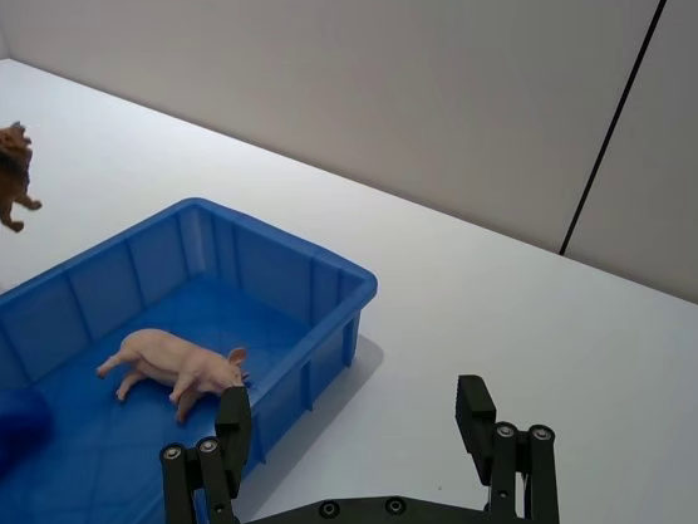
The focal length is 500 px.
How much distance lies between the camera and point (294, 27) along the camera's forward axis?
53.6 cm

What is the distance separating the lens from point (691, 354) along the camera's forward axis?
1.273 ft

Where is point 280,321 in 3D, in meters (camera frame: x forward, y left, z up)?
(0.384, 0.053, -0.046)

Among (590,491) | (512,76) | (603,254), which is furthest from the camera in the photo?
(603,254)

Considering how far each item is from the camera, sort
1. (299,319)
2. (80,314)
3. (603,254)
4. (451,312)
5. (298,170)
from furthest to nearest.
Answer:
(298,170)
(603,254)
(451,312)
(299,319)
(80,314)

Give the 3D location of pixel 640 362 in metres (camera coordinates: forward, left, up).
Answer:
(0.379, -0.224, -0.077)

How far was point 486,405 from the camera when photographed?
0.158 m

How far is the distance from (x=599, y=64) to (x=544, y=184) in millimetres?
112

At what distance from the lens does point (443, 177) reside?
52.9 cm

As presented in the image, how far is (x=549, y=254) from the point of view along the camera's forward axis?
0.482 meters

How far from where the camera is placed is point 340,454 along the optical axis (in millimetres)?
299

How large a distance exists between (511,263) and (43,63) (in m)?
0.819

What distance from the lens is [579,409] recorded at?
34.2 centimetres

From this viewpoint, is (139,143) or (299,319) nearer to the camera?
(299,319)

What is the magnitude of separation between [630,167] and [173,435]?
41.5 cm

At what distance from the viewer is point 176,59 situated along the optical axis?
2.124 feet

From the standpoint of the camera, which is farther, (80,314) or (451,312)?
(451,312)

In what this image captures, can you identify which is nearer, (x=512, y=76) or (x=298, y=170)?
(x=512, y=76)

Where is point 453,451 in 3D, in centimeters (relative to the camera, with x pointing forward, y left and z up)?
(30.8, -6.6, -11.9)

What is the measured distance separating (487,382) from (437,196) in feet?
0.805

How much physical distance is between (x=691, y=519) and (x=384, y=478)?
0.581 ft

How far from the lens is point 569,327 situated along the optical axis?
405 millimetres

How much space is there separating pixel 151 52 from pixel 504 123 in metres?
0.483
